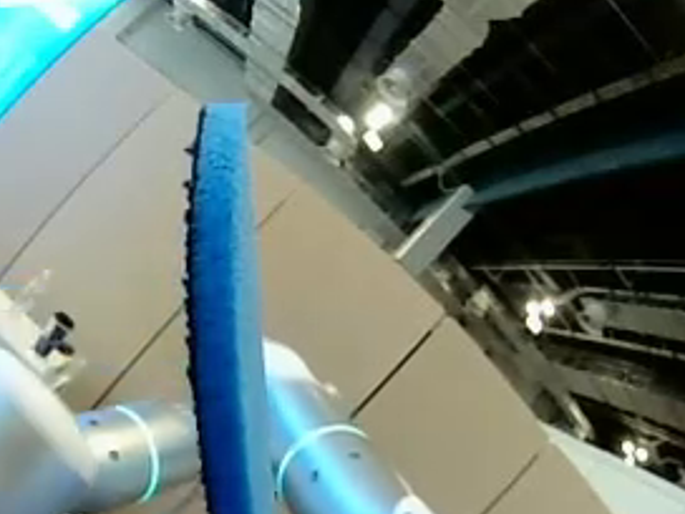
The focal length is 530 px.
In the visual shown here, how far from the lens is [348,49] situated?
7039mm

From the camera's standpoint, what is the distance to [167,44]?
7847mm

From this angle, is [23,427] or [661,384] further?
[661,384]

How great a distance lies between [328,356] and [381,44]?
5.472 metres

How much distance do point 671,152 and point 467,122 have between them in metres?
3.137

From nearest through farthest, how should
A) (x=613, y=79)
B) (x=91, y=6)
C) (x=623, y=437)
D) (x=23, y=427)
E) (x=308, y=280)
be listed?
(x=23, y=427), (x=91, y=6), (x=308, y=280), (x=613, y=79), (x=623, y=437)

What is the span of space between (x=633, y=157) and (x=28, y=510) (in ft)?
18.052

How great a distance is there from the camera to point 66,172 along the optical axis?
7.223 feet

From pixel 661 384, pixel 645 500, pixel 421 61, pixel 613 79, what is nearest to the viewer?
pixel 645 500

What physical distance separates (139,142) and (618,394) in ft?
25.005

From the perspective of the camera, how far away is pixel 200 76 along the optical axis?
787.5 centimetres

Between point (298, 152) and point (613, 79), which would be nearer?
point (613, 79)

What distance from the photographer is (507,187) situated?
6503 millimetres

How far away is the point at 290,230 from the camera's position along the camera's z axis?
2203 mm

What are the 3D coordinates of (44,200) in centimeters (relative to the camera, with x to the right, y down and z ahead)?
(-133.2, -32.1, 216.2)

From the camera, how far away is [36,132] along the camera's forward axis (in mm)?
2200

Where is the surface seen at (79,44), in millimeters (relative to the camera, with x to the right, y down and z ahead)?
(-1239, -1141, 2297)

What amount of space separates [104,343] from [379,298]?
1.158 metres

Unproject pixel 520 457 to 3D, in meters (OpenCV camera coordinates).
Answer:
(0.821, 0.852, 2.180)

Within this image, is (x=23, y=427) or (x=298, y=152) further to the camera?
(x=298, y=152)

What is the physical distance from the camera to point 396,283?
216.6cm

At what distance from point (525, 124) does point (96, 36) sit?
17.097ft

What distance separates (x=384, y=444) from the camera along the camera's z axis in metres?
2.075
